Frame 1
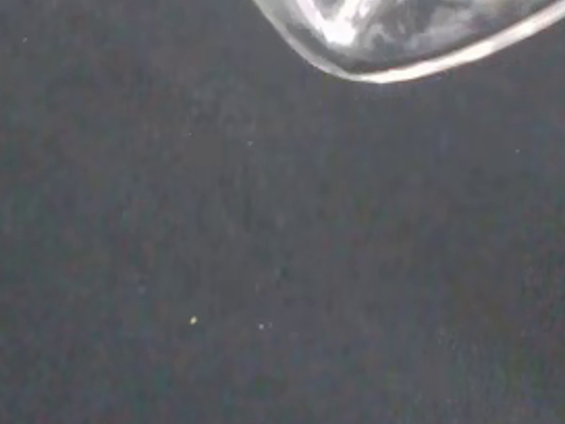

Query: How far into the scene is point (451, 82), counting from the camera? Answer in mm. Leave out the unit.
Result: 335
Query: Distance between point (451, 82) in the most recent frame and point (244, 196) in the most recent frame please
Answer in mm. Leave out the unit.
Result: 72
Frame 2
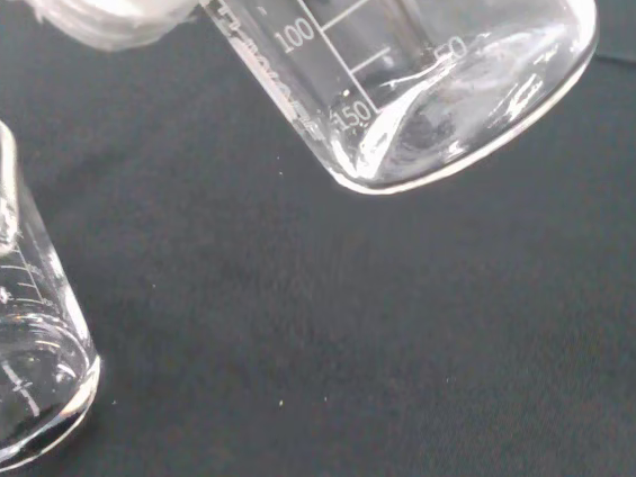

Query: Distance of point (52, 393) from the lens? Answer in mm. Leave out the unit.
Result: 230
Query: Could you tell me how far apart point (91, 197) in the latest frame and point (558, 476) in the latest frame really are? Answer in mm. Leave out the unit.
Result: 236
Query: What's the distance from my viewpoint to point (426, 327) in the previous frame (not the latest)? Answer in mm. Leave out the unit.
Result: 293
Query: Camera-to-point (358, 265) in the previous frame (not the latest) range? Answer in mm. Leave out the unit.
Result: 297
